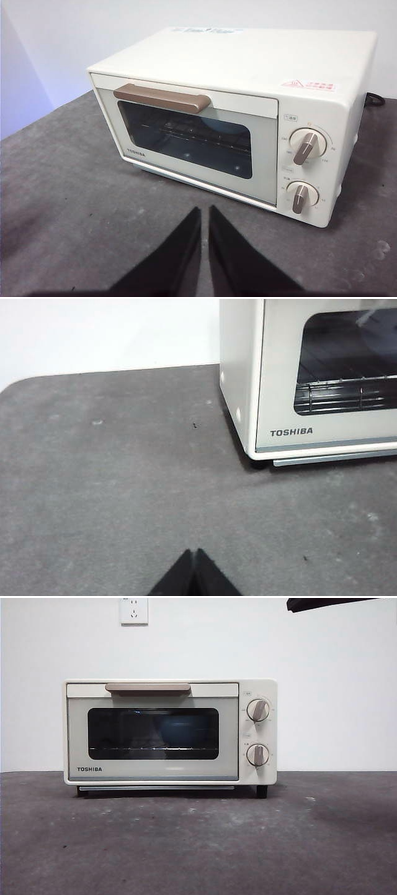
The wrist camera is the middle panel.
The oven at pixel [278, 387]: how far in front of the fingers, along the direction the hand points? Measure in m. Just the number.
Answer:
0.207
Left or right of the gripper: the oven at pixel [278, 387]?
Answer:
right
